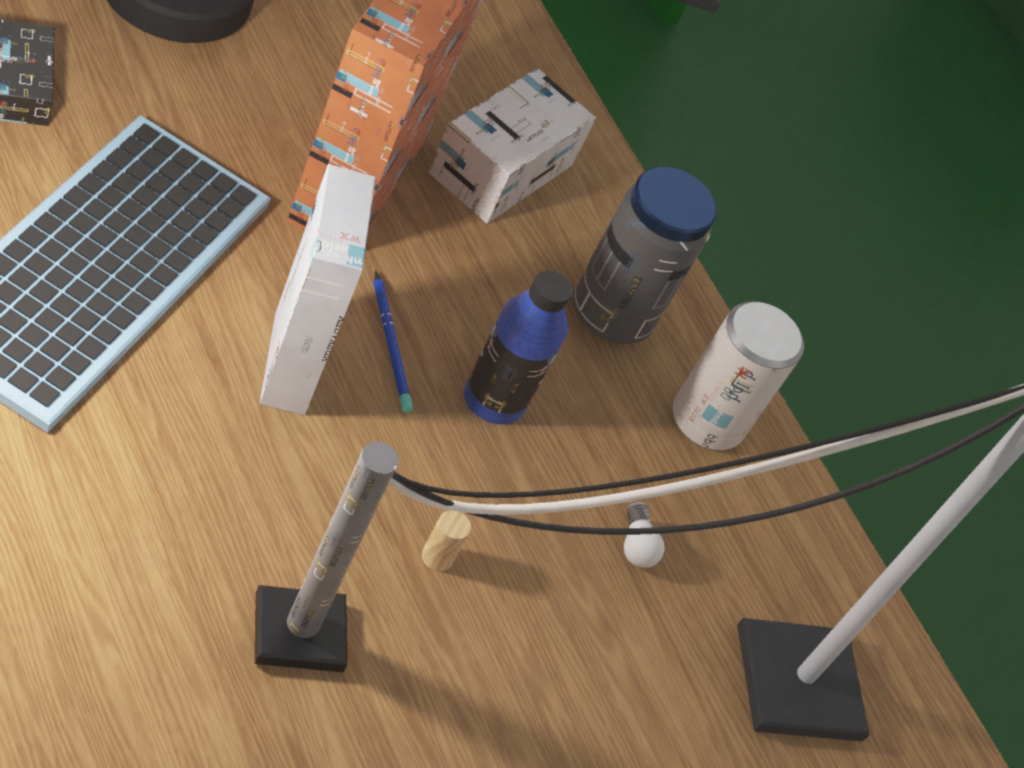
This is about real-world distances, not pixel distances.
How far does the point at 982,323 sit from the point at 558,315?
1.88 m

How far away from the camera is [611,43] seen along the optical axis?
328.5 centimetres

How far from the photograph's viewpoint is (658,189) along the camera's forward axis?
150.9 centimetres

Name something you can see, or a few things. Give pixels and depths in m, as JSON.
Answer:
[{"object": "box", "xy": [511, 145], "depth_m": 1.613}, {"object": "can", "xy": [737, 375], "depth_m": 1.488}]

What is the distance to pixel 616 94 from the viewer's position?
3208 millimetres

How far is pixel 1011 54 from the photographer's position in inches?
143.60

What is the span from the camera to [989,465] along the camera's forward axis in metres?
1.22

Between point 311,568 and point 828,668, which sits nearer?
point 311,568

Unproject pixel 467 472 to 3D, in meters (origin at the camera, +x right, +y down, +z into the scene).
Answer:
(-0.034, 0.068, 1.470)

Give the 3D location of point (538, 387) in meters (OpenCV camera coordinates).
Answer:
(0.021, 0.003, 1.496)

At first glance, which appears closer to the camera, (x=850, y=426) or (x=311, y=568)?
(x=311, y=568)

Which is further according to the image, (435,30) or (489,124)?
(489,124)

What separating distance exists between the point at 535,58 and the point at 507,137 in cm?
19.9

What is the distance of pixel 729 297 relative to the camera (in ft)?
9.84

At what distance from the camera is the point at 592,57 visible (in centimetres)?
324.6

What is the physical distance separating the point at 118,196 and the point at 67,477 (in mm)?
262

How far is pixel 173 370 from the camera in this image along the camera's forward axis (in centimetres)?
143.9

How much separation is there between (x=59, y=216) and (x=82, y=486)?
9.43 inches
